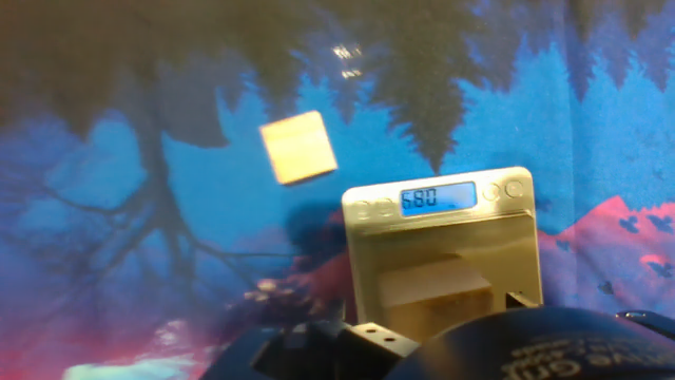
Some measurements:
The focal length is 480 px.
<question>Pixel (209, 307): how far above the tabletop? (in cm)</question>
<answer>0.0 cm</answer>
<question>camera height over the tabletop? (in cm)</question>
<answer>26.8 cm</answer>
